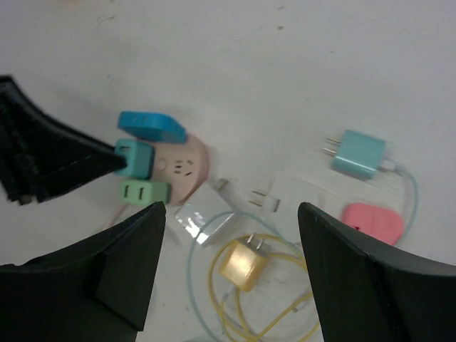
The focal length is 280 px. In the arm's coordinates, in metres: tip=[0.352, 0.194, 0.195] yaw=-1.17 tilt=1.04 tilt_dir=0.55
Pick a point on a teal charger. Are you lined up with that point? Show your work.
Teal charger: at (358, 157)
Where the gripper would land, going straight down: (272, 213)
Gap right in the picture: about 0.091 m
Gap up in the picture: about 0.055 m
Picture right, in the arm's axes = (cos(yaw), sin(yaw)) = (cos(-1.17), sin(-1.17)) = (0.390, -0.921)
Picture up, in the arm's axes = (-sin(yaw), cos(yaw)) = (0.921, 0.390)
Move = gap right * picture right + gap up * picture up = 0.091 * (0.390, -0.921) + 0.055 * (0.921, 0.390) = (0.086, -0.062) m
Target = tip + move = (0.352, 0.194) + (0.086, -0.062) = (0.438, 0.132) m
Length of the move = sqrt(0.086^2 + (-0.062)^2) = 0.106 m
Lined up (within 0.02 m)? 0.106 >= 0.02, so no
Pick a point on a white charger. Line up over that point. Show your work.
White charger: at (206, 202)
Where the gripper would land, going straight down: (272, 213)
Gap right in the picture: about -0.072 m
Gap up in the picture: about 0.012 m
Picture right, in the arm's axes = (cos(yaw), sin(yaw)) = (cos(-1.17), sin(-1.17)) = (0.390, -0.921)
Picture up, in the arm's axes = (-sin(yaw), cos(yaw)) = (0.921, 0.390)
Move = gap right * picture right + gap up * picture up = -0.072 * (0.390, -0.921) + 0.012 * (0.921, 0.390) = (-0.017, 0.071) m
Target = tip + move = (0.352, 0.194) + (-0.017, 0.071) = (0.335, 0.265) m
Length of the move = sqrt((-0.017)^2 + 0.071^2) = 0.073 m
Lined up to begin with (within 0.02 m)? 0.073 >= 0.02, so no
